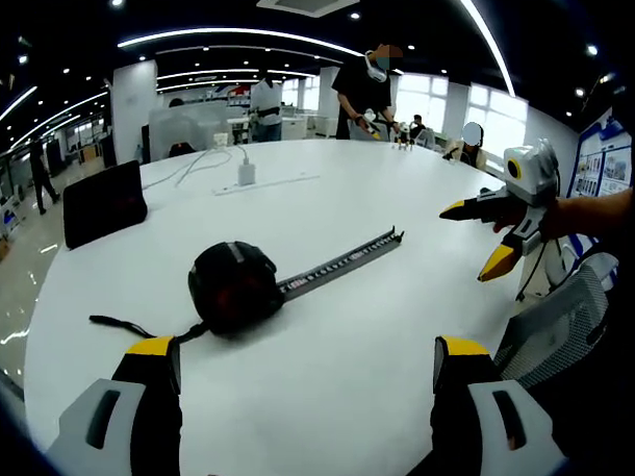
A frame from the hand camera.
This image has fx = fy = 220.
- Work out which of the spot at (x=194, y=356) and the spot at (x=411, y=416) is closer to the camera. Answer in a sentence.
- Between the spot at (x=194, y=356) and the spot at (x=411, y=416), the one more in the foreground is the spot at (x=411, y=416).
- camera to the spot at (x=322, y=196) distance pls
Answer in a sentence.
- The camera is separated from the spot at (x=322, y=196) by 20.0 inches.
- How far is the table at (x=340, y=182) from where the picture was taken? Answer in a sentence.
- The camera's distance to the table at (x=340, y=182) comes out to 23.9 inches.
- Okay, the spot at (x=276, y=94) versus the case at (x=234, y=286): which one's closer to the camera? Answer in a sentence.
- Of the spot at (x=276, y=94) and the case at (x=234, y=286), nearest the camera position is the case at (x=234, y=286).
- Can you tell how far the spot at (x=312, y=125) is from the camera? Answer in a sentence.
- The spot at (x=312, y=125) appears at a camera distance of 225.7 inches.
